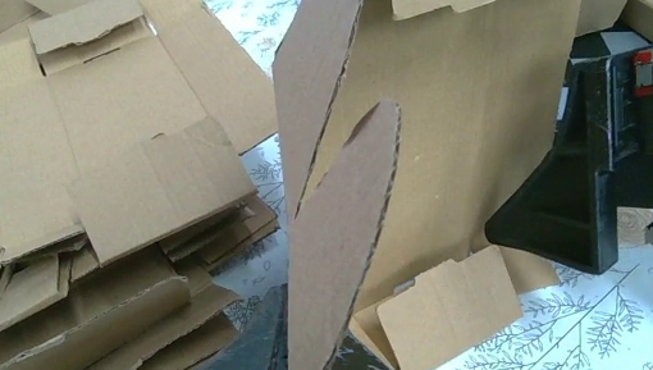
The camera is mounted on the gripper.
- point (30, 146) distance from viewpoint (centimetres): 36.3
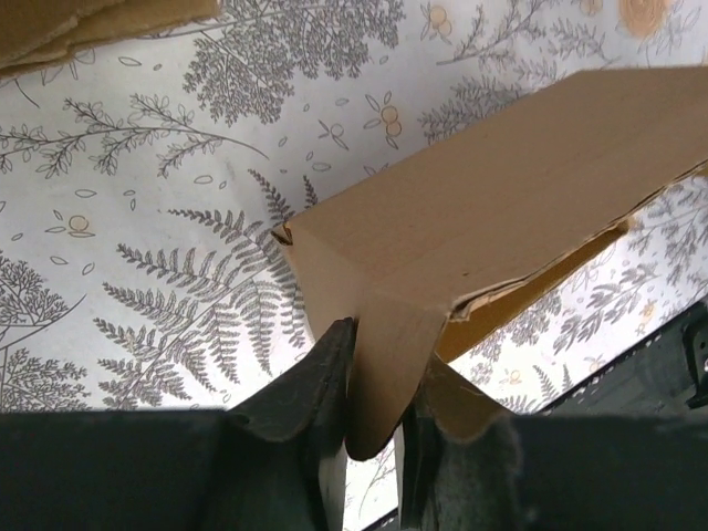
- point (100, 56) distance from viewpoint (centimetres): 21.6
